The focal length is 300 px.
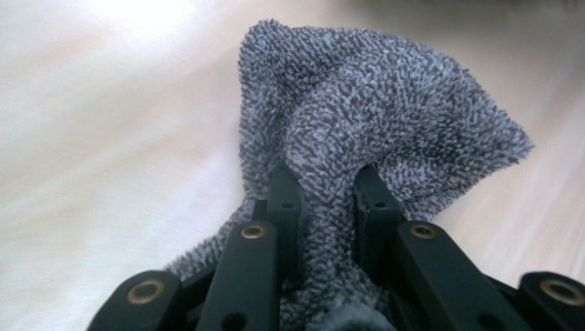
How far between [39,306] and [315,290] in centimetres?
10.3

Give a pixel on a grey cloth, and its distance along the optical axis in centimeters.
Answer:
(359, 117), 9.0 centimeters

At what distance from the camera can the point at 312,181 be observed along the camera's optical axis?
86 millimetres

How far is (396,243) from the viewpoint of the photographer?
0.07m

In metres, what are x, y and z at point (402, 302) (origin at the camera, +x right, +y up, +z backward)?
(0.025, -0.031, -0.068)

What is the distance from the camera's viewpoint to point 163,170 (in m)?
0.13

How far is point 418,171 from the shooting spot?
10.1 centimetres

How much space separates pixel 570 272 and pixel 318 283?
15.1 cm

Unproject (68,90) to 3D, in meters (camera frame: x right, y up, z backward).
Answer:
(-0.104, 0.035, -0.138)

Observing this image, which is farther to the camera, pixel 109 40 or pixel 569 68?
pixel 569 68

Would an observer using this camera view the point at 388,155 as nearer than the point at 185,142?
Yes

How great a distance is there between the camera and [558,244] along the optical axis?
0.15 m

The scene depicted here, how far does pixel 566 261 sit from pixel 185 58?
0.723 feet

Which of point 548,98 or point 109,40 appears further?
point 548,98

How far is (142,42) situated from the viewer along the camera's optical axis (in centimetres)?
15.4

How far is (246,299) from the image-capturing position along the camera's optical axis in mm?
52

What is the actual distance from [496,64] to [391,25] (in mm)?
74

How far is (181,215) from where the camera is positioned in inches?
5.00
